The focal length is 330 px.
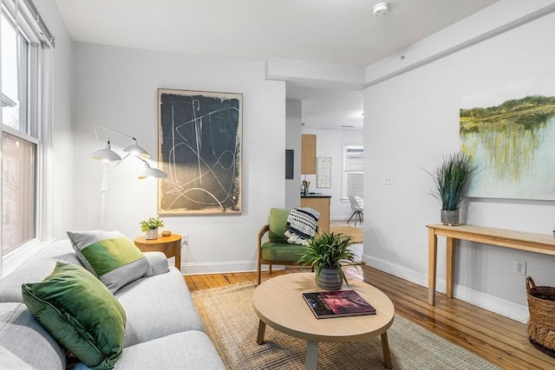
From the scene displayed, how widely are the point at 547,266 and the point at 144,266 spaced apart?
297 cm

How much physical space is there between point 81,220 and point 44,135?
125cm

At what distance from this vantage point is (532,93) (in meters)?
2.51

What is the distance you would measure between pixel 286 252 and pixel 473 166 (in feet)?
6.26

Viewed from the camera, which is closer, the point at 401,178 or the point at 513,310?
the point at 513,310

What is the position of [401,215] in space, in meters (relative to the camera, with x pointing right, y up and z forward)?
(1.43, -0.35, 3.77)

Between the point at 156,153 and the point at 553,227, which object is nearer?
the point at 553,227

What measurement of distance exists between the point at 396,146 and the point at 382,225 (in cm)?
98

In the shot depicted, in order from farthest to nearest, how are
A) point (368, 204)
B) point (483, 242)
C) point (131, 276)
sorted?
point (368, 204) → point (483, 242) → point (131, 276)

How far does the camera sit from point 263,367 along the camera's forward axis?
1916mm

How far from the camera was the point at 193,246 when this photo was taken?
3797 mm

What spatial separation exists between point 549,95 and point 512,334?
1.78 m

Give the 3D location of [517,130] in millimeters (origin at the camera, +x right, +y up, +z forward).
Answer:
(1925, 439, 2613)

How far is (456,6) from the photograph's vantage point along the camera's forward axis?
8.86ft

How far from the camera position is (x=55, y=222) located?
2771 mm

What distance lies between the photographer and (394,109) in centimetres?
388

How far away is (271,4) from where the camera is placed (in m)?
2.69

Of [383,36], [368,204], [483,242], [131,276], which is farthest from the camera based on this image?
[368,204]

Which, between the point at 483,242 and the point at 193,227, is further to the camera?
the point at 193,227

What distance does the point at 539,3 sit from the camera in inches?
93.4

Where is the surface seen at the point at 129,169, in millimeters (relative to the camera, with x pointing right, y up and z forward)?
(-1636, 173, 3602)

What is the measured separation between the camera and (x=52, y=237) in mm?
2607

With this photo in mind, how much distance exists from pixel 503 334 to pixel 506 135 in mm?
1551
